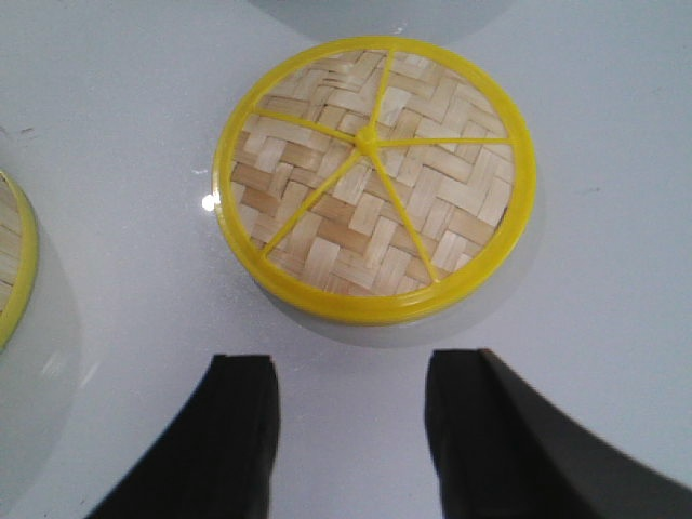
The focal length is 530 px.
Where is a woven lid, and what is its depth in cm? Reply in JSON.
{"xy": [375, 170], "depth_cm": 34.9}
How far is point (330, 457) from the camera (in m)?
0.321
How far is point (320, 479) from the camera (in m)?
0.317
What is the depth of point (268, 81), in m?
0.406
